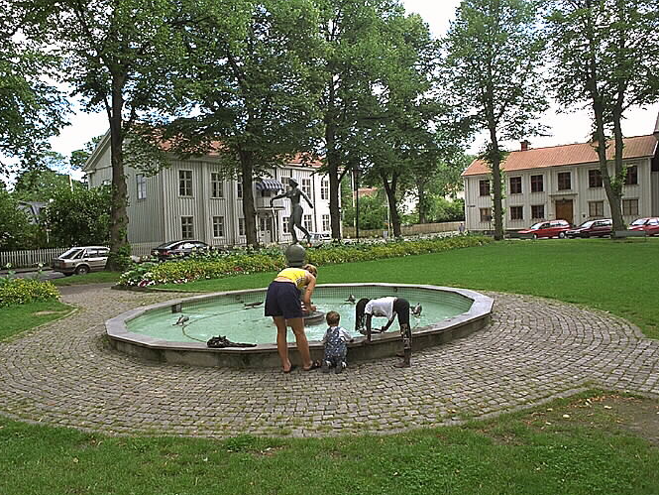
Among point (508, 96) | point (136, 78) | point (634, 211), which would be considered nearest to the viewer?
point (136, 78)

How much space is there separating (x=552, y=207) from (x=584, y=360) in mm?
49525

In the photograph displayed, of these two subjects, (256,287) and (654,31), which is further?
(654,31)

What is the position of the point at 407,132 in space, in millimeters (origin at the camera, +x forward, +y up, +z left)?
(35693, 7747, -5256)

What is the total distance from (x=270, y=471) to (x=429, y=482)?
1186mm

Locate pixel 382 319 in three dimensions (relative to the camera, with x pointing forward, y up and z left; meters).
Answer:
(10.14, -1.39, -1.00)

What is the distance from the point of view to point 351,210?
2664 inches

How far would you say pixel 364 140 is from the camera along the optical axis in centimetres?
3223

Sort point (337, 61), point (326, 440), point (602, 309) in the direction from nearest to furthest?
point (326, 440)
point (602, 309)
point (337, 61)

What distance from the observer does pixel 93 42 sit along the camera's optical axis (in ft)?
73.1

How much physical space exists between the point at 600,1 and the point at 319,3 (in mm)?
17181

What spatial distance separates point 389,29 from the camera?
35.0 meters

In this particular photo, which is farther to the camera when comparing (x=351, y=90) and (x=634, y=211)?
(x=634, y=211)

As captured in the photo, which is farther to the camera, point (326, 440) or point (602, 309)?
point (602, 309)

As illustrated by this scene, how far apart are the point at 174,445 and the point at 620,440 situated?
3.74 meters

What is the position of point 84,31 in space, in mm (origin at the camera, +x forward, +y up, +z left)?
(22253, 9299, 10537)

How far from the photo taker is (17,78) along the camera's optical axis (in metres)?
18.0

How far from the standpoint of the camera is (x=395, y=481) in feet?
12.5

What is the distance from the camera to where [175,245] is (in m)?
32.6

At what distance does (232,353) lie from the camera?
7.11 meters

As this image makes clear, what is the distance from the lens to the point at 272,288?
22.0 ft

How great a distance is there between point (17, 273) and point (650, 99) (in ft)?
127

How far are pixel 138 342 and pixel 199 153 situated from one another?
23216mm
